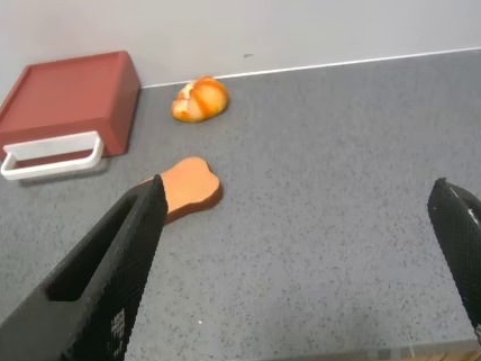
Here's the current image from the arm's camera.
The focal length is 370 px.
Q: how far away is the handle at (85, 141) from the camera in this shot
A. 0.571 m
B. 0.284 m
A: A
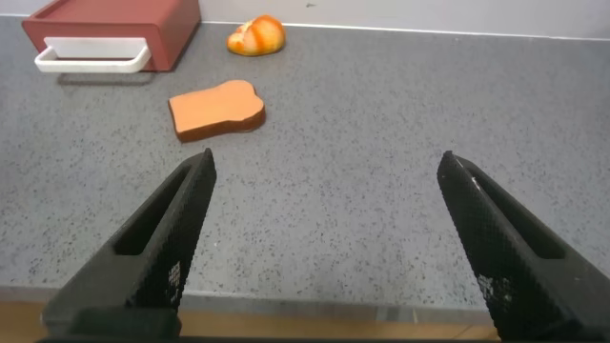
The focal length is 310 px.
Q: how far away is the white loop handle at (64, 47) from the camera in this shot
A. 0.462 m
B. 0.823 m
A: A
